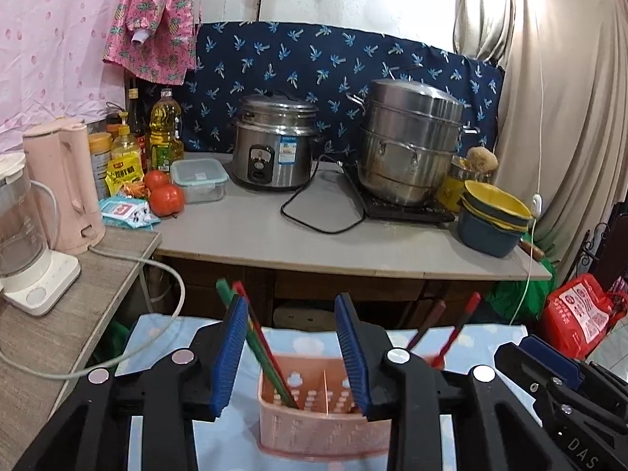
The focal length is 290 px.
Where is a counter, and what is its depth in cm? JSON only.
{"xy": [337, 240], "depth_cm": 66.2}
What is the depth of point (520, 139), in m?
0.81
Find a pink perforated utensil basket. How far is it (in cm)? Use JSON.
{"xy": [323, 419], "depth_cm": 20.4}
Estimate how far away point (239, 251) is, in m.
0.58
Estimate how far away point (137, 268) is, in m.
0.46
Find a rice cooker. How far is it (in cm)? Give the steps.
Pixel: (275, 149)
Endpoints: (234, 139), (314, 146)
Span in pixels = √((314 − 234)² + (146 − 139)²) = 80 px
Physical span ≈ 23.0 cm
Distance = focal length × physical span / span in pixels = 290 × 23.0 / 80 = 83.4 cm
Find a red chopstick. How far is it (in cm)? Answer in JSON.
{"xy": [458, 328], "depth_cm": 24.8}
